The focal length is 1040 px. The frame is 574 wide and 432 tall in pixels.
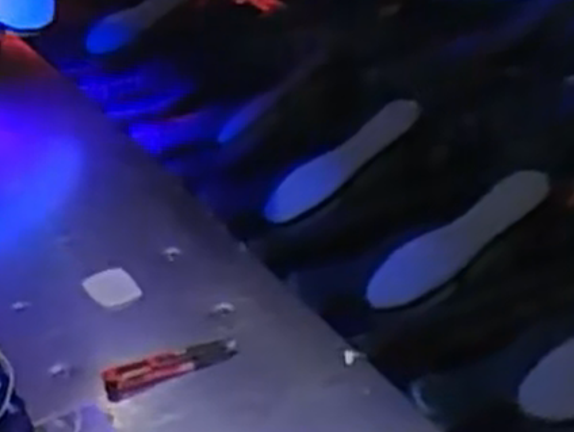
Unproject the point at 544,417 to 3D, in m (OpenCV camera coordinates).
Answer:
(0.191, 0.150, 0.772)

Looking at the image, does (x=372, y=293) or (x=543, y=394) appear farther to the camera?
(x=372, y=293)

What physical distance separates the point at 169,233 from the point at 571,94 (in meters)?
0.587

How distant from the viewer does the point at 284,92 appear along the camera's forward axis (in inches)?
49.57

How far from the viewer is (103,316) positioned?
0.839 metres

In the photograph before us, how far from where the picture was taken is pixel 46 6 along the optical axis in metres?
1.204

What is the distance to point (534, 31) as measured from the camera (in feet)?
4.604

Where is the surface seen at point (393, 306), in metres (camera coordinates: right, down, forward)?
(0.092, 0.079, 0.902)

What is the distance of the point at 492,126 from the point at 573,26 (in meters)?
0.306

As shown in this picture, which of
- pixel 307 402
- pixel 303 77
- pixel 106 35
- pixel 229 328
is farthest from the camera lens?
pixel 106 35

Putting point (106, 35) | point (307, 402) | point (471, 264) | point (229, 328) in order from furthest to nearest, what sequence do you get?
point (106, 35) → point (471, 264) → point (229, 328) → point (307, 402)

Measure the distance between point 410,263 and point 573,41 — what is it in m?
0.592

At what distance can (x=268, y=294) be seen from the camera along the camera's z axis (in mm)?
833

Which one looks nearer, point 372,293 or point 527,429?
point 527,429

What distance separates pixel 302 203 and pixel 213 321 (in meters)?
0.287

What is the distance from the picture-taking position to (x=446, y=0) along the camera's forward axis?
148.8cm

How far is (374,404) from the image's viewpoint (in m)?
0.712

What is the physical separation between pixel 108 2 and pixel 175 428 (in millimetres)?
1035

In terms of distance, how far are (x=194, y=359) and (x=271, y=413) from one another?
8.5 cm

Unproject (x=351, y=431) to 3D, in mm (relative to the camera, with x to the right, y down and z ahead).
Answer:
(43, 144, 687)

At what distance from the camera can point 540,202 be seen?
90.7 cm

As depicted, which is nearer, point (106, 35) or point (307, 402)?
point (307, 402)

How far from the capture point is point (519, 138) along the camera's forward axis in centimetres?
116.6
